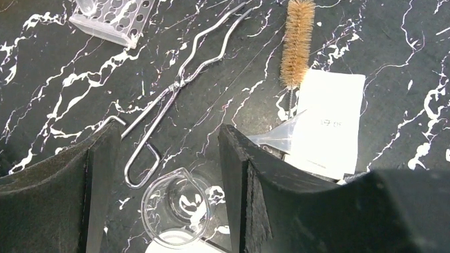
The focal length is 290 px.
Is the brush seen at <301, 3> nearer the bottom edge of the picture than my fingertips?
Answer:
no
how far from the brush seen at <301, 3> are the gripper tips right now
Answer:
roughly 216 millimetres
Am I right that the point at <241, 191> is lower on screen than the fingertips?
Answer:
yes
